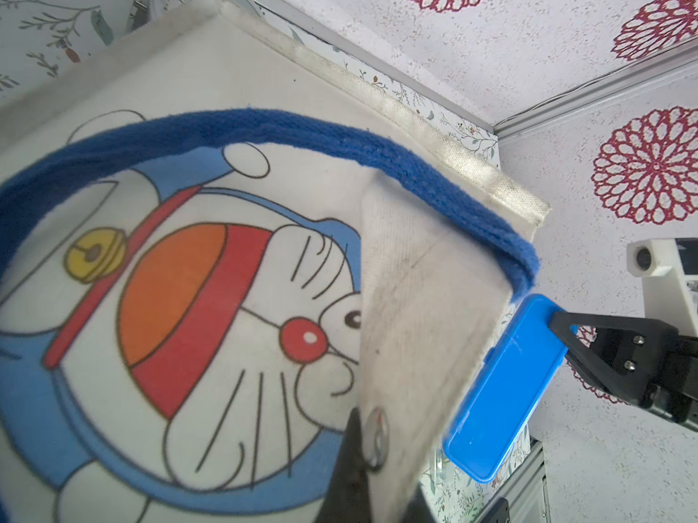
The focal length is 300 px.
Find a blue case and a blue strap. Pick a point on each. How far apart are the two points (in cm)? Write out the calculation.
Blue case: at (525, 359), depth ≈ 26.4 cm
Blue strap: at (306, 130), depth ≈ 11.6 cm
Offset across the image ≈ 20.6 cm
Depth offset = 26.4 - 11.6 = 14.8 cm
Straight-line distance = sqrt(offset across the image^2 + depth offset^2) = sqrt(20.6^2 + 14.8^2) = 25.4 cm
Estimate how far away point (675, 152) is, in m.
0.571
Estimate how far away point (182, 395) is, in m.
0.096
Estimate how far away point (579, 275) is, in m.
0.683
